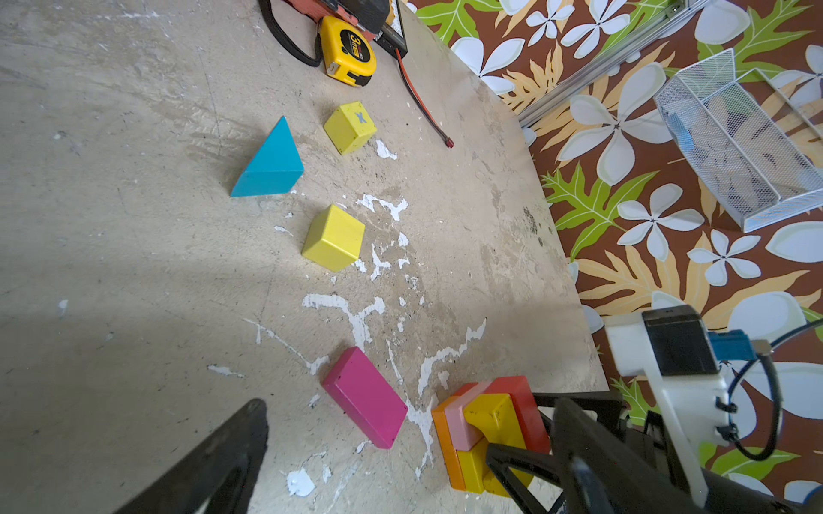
[request] A scanner reads this picture one horizontal line at a time, beginning with the bottom line. Which of the orange block near column 438, row 413 or the yellow block near column 332, row 243 does it reach first?
[reply] the orange block
[request] If you index the photo as a matrix with rows counted from the top, does the magenta brick near column 355, row 384 sit in an earlier row than the yellow block near column 332, row 243?
[reply] no
